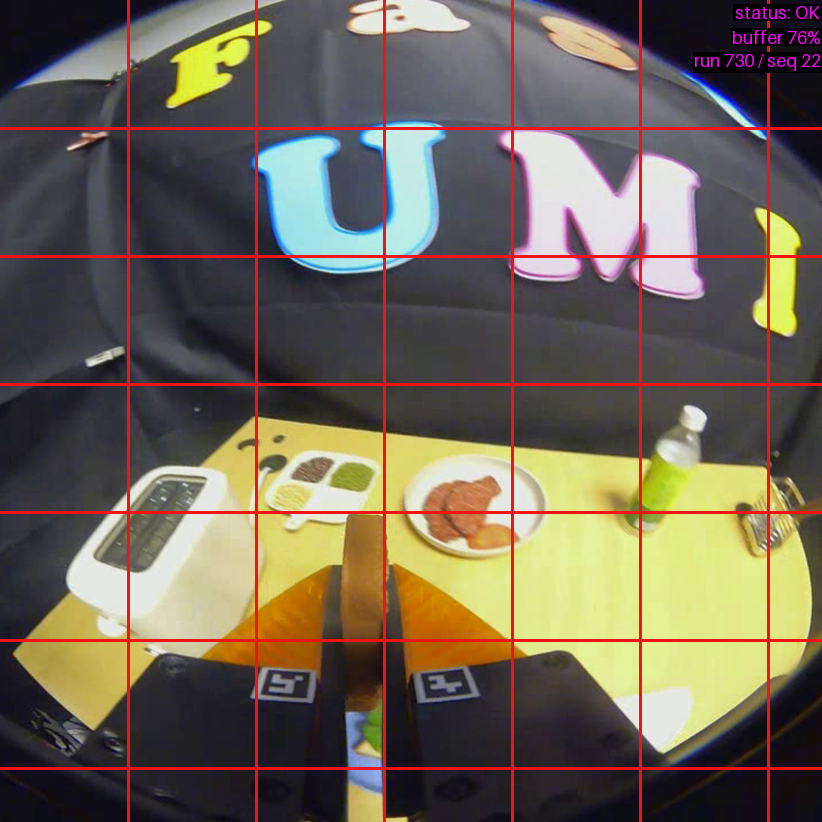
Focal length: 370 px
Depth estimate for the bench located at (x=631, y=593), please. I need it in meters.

0.338 m

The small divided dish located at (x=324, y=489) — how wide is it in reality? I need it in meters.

0.175 m

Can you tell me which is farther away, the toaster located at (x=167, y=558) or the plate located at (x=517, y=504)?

the plate

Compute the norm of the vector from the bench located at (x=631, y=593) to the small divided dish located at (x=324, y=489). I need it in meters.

0.480 m

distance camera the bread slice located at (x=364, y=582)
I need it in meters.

0.107 m

